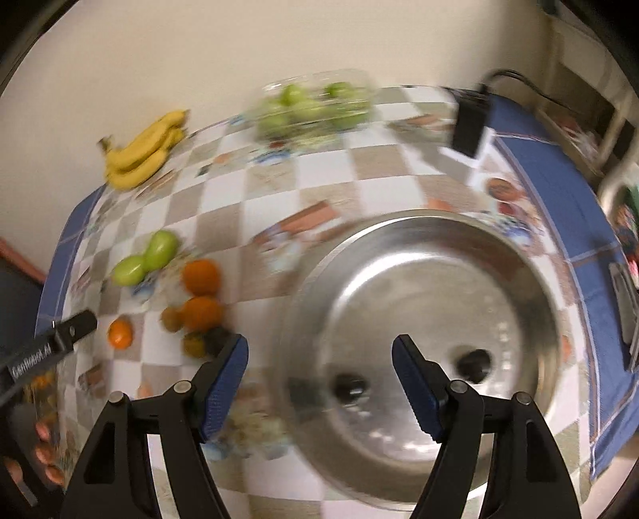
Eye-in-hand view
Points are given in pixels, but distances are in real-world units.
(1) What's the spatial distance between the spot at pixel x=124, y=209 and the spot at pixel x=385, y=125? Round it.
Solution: 0.46 m
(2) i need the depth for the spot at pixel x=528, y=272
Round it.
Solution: 0.15 m
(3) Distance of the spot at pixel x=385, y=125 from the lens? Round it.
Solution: 0.29 m
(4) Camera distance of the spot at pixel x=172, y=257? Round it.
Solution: 0.25 m
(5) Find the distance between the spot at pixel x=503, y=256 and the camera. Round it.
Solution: 0.17 m
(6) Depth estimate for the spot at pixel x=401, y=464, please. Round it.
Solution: 0.14 m
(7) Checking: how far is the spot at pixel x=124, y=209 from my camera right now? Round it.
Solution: 0.33 m
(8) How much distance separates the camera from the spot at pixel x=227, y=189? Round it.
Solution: 0.28 m
